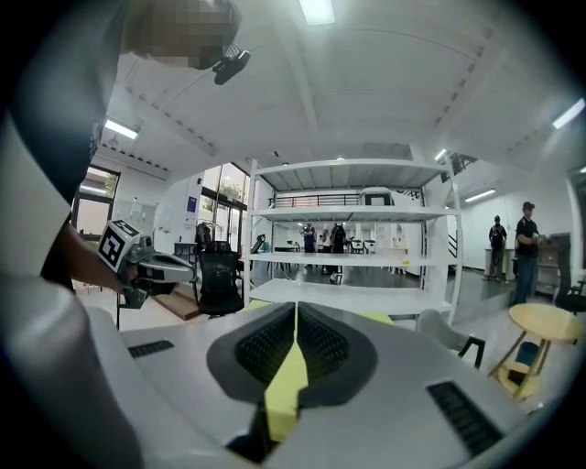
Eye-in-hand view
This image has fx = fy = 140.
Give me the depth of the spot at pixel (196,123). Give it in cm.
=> Approximately 154.0 centimeters.
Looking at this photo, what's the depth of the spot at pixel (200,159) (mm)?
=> I'd say 2495 millimeters.
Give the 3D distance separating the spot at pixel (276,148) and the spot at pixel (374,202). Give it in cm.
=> My estimate is 173.0 centimeters.
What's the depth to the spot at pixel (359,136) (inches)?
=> The spot at pixel (359,136) sits about 63.1 inches away.
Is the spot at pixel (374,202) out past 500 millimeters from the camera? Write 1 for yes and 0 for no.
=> 1
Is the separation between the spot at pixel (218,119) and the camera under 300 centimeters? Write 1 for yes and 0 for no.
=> 1
